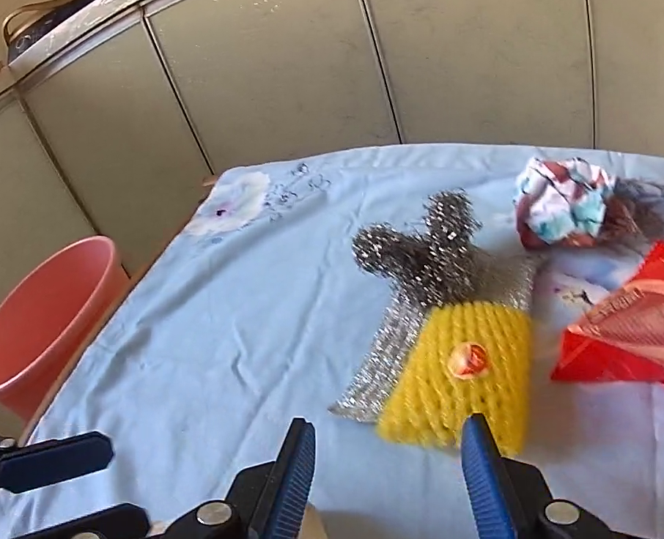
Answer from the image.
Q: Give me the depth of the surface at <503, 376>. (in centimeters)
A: 17.0
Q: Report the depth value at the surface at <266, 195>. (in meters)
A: 0.404
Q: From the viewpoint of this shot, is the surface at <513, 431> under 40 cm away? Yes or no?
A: yes
